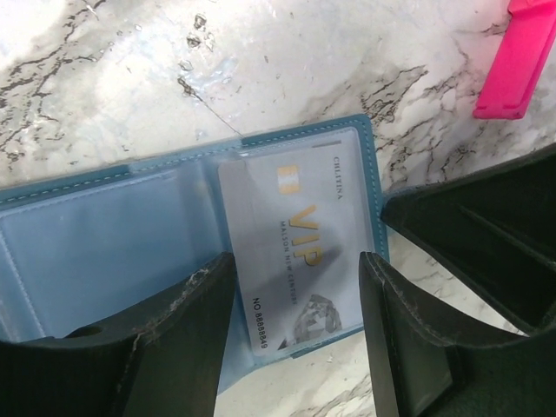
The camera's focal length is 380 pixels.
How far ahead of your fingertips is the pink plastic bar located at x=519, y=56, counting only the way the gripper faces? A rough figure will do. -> About 4 inches along the axis.
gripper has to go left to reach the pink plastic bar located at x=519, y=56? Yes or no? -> No.
